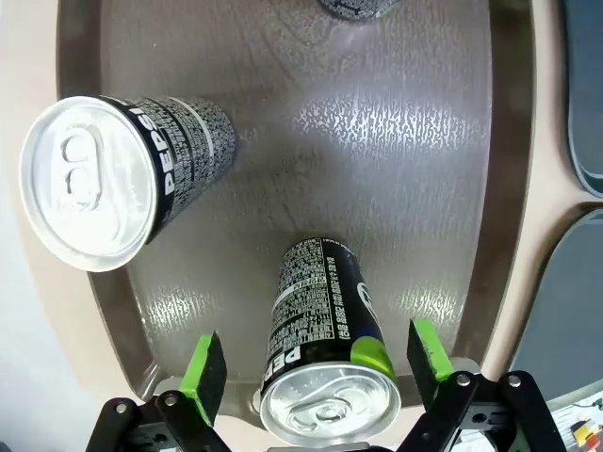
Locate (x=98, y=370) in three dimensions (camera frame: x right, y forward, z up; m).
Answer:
(-0.195, 0.270, -0.135)

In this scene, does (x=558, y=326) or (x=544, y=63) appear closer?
(x=544, y=63)

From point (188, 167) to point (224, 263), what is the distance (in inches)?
4.78

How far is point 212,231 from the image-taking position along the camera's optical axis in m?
0.216

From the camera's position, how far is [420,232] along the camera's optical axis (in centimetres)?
21.7

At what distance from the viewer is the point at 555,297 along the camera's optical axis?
0.800 feet

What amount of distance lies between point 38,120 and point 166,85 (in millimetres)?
120

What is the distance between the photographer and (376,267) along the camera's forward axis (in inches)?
8.92

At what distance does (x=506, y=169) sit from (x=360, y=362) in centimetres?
16.4

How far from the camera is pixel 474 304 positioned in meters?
0.235

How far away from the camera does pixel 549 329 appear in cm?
25.8

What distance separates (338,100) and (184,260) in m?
0.144

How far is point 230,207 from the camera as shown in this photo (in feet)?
0.688

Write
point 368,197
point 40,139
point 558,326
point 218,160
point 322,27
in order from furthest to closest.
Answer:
point 558,326
point 368,197
point 322,27
point 218,160
point 40,139

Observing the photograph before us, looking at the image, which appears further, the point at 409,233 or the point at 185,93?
the point at 409,233

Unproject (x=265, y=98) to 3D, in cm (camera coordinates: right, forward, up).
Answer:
(-2.1, 18.6, 7.6)

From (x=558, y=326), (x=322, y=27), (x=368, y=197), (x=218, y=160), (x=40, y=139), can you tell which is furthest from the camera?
(x=558, y=326)

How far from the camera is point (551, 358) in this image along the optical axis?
0.274 meters

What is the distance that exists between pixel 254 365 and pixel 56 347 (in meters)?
0.206

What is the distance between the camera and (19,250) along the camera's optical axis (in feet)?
0.734

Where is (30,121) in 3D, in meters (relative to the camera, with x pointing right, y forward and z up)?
(-0.198, 0.184, 0.080)

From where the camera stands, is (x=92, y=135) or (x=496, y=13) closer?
(x=92, y=135)

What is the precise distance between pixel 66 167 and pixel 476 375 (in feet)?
0.461
